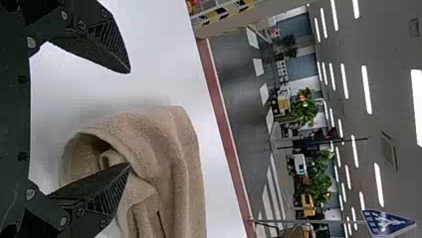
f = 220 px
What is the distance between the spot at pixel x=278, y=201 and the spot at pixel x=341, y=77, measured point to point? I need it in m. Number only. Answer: 5.30
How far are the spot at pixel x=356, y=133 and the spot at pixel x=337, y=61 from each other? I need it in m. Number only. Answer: 2.87
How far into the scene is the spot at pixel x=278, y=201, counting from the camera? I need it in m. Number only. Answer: 5.89
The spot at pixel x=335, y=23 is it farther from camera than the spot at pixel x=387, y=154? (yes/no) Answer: Yes
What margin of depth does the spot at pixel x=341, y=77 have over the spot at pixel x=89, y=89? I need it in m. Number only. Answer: 7.72
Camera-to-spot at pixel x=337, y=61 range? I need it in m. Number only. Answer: 8.29
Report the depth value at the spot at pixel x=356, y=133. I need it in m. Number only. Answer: 7.37
